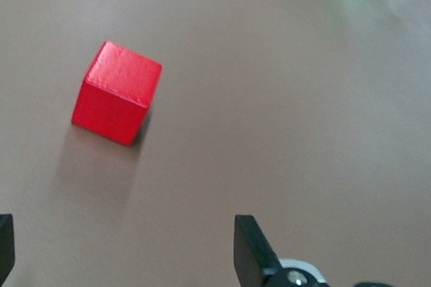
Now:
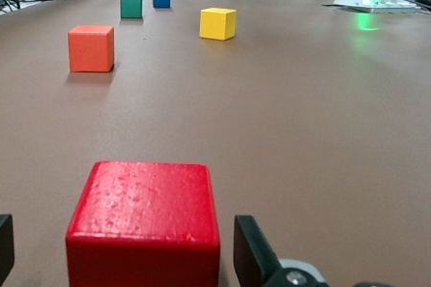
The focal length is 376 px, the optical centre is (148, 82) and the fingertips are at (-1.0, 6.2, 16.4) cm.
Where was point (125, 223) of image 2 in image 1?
[111, 81]
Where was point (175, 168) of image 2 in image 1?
[145, 61]
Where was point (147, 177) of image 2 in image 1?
[129, 60]
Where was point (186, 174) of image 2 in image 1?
[149, 67]
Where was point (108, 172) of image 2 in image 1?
[110, 49]
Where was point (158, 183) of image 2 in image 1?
[133, 66]
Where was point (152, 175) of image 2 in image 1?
[132, 60]
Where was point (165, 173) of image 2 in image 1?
[139, 62]
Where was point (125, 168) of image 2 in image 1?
[119, 50]
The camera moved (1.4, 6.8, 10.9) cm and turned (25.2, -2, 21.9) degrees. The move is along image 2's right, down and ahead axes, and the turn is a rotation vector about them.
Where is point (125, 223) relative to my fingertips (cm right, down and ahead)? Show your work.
In image 1: (111, 81)
Lens distortion: small
Without the rotation = (111, 81) rotated by (-25.2, 2, -21.9) degrees = (157, 267)
Parallax in y = 267 - 223 = 44 px
Pixels from centre = 267 - 82 = 185 px
Depth = (focal length * move down - pixels from centre * move ahead) / parallax = (376 * 6.8 - 185 * 10.9) / 44 = (2556.8 - 2016.5) / 44 = 540.3 / 44 = 12.3 cm
Right of the camera = (x - centre x) * depth / focal length = (125 - 148) * 12.3 / 376 = -0.8 cm
Down from the camera = (y - centre y) * depth / focal length = (223 - 82) * 12.3 / 376 = 4.6 cm
Offset = (right, down, depth) - fingertips = (-0.8, 4.6, 12.3) - (-1.0, 6.2, 16.4) = (0.2, -1.6, -4.1) cm
Would closing now pinch that exact spot? no
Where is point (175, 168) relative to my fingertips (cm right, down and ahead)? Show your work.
In image 1: (145, 61)
Lens distortion: small
Without the rotation = (145, 61) rotated by (-25.2, 2, -21.9) degrees = (183, 230)
Parallax in y = 230 - 168 = 62 px
Pixels from centre = 230 - 82 = 148 px
Depth = (focal length * move down - pixels from centre * move ahead) / parallax = (376 * 6.8 - 148 * 10.9) / 62 = (2556.8 - 1613.2) / 62 = 943.6 / 62 = 15.2 cm
Right of the camera = (x - centre x) * depth / focal length = (175 - 148) * 15.2 / 376 = 1.1 cm
Down from the camera = (y - centre y) * depth / focal length = (168 - 82) * 15.2 / 376 = 3.5 cm
Offset = (right, down, depth) - fingertips = (1.1, 3.5, 15.2) - (-1.0, 6.2, 16.4) = (2.1, -2.7, -1.2) cm
Would closing now pinch that exact spot? no
